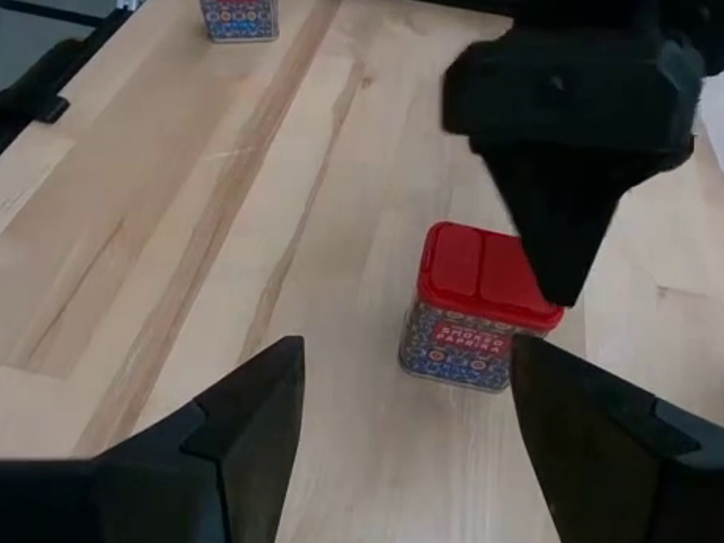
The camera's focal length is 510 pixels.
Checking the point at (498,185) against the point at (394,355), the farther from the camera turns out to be the point at (394,355).
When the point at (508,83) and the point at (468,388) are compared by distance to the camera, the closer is the point at (508,83).
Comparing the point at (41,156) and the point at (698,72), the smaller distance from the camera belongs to the point at (698,72).
